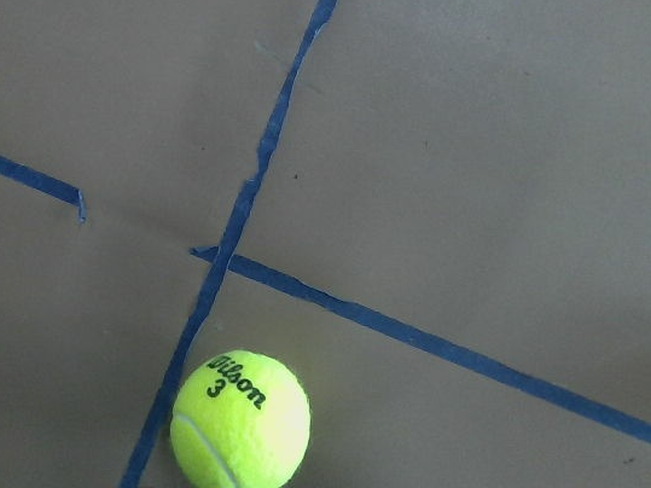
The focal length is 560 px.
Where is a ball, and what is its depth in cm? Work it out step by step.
Location: (242, 408)
Opposite edges: (173, 419), (309, 419)
Size in the image = 309 - 173 = 136 px
Actual size ≈ 6.5 cm
Depth = focal length * actual size / size in the image = 560 * 6.5 / 136 = 26.8 cm
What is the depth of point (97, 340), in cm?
31.9
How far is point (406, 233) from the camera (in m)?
0.309
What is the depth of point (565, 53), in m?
0.305
